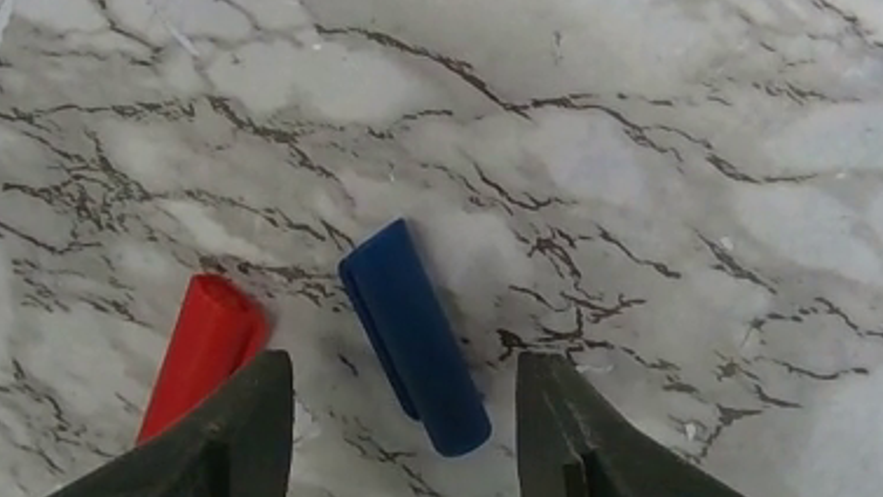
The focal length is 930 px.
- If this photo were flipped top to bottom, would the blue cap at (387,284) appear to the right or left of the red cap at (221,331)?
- Right
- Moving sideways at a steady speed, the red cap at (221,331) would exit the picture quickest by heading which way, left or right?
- Left
